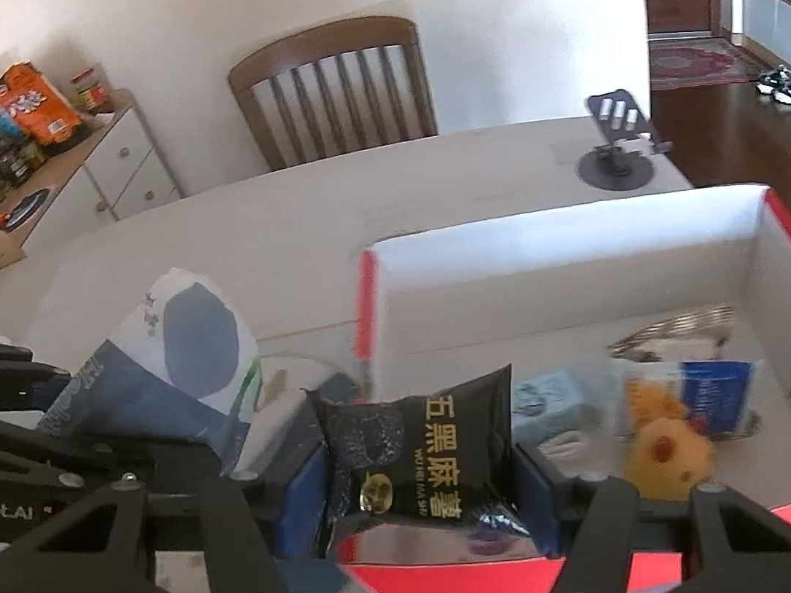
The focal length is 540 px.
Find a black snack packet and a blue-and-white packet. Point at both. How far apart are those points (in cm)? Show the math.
Black snack packet: at (426, 449), depth ≈ 13.4 cm
Blue-and-white packet: at (717, 390), depth ≈ 27.4 cm
Offset across the image ≈ 16.7 cm
Depth offset = 27.4 - 13.4 = 14.0 cm
Straight-line distance = √(offset across the image² + depth offset²) = √(16.7² + 14.0²) = 21.8 cm
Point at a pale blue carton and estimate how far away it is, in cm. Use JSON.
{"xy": [550, 405], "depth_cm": 32.4}
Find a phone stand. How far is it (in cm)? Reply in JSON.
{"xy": [619, 150], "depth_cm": 47.0}
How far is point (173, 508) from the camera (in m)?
0.083
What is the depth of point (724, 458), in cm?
30.1
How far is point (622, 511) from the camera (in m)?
0.079
